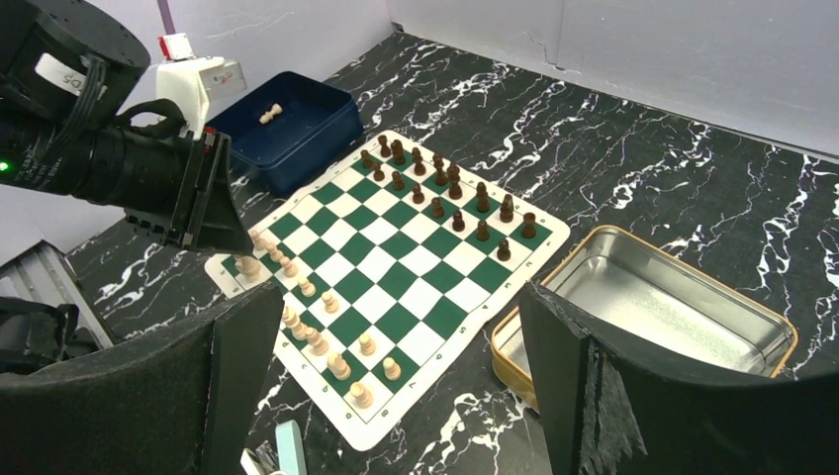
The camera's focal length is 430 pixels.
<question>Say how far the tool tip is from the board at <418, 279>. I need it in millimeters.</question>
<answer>341</answer>
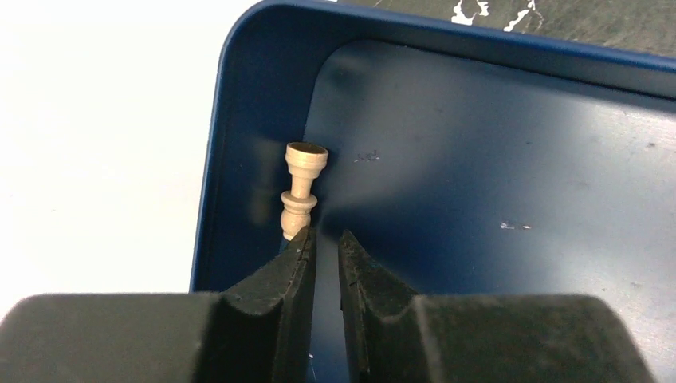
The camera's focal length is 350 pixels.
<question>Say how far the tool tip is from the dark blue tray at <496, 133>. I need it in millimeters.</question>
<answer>77</answer>
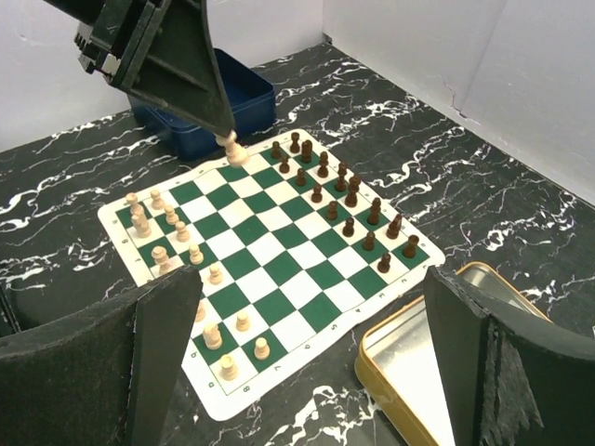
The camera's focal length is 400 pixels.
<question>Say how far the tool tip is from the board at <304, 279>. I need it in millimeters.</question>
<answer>339</answer>
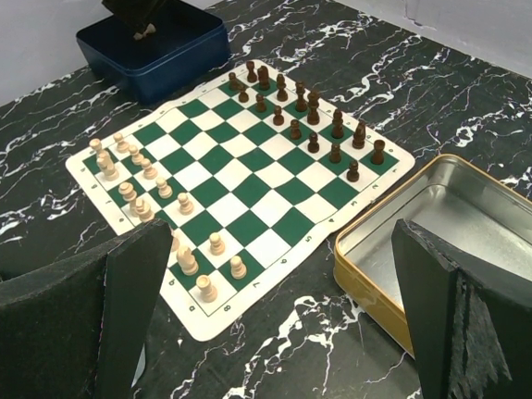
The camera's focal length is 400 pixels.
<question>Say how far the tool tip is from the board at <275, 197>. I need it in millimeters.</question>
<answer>331</answer>
